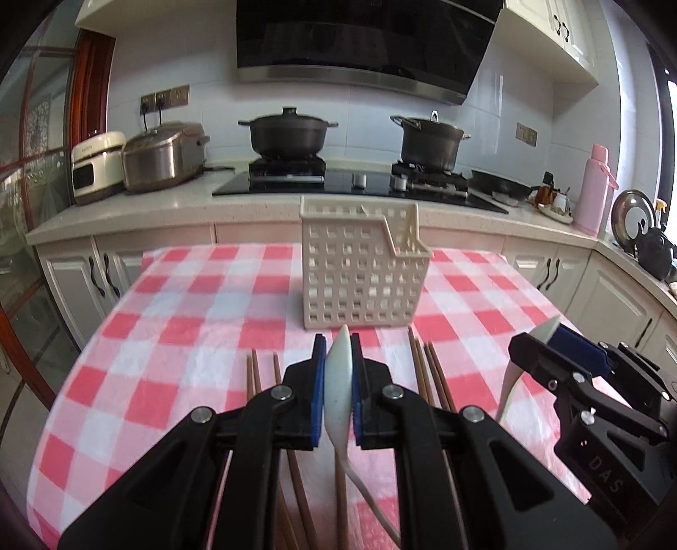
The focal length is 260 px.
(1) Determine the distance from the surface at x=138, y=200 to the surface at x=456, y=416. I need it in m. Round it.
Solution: 0.80 m
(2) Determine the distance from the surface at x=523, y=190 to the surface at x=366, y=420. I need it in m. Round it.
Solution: 1.21 m
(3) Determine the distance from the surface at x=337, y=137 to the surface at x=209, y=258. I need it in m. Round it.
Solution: 0.76 m
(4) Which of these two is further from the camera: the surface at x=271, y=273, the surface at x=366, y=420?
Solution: Probably the surface at x=271, y=273.
